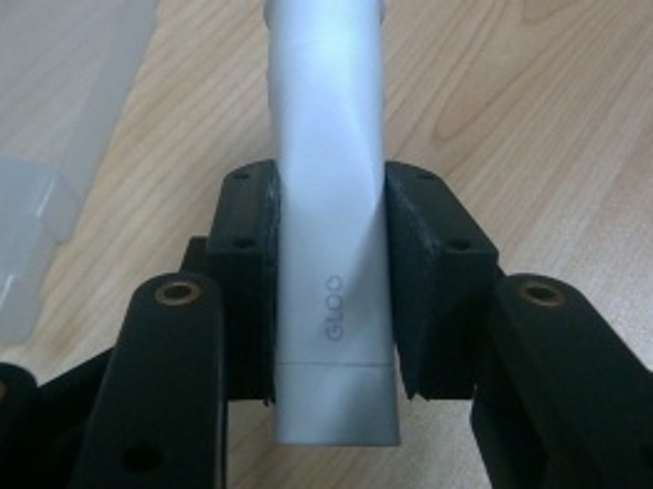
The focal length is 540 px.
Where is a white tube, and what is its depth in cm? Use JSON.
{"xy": [333, 371], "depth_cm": 8.6}
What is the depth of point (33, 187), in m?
0.137
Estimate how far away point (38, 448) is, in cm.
6.2
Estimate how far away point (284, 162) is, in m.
0.099
